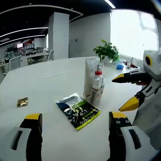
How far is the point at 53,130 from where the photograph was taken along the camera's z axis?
0.574ft

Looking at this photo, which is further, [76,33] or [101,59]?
[76,33]

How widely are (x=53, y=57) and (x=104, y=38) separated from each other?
2190 mm

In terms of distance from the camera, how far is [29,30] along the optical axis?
10.839ft

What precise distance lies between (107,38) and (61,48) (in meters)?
1.928

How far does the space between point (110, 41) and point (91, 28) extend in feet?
3.490

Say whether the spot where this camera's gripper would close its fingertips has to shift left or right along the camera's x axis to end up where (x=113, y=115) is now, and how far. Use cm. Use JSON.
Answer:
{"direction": "right", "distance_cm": 6.2}

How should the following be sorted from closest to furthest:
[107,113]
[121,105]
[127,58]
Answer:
1. [107,113]
2. [121,105]
3. [127,58]

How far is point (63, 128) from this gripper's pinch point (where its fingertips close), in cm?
12.9

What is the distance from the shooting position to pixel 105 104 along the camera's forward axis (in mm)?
293

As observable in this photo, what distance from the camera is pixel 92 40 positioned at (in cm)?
262.5

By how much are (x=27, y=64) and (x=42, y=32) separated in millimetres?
4494

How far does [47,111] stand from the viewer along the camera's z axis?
0.788ft

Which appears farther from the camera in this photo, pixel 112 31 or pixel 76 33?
pixel 76 33

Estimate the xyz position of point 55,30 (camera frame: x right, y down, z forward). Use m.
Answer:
(-0.965, -2.011, 2.210)

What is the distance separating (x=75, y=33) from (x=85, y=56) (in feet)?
4.635

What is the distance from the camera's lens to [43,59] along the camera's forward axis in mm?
2958

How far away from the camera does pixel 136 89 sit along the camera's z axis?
16.25 inches

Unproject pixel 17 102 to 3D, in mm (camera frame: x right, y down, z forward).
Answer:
(-310, 112, 233)

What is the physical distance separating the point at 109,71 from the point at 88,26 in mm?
2925

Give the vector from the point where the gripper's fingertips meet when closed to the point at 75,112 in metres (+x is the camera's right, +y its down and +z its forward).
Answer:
(-0.004, 0.069, 0.125)

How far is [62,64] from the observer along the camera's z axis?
2.730 feet

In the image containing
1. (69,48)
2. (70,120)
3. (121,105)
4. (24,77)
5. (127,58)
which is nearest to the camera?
(70,120)

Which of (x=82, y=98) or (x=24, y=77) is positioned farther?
(x=24, y=77)

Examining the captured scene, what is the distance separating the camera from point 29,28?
2.819 meters

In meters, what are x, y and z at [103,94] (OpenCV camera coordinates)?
(0.124, 0.075, 0.358)

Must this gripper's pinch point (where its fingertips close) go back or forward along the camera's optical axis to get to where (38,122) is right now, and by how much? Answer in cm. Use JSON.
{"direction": "back", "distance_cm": 5.3}
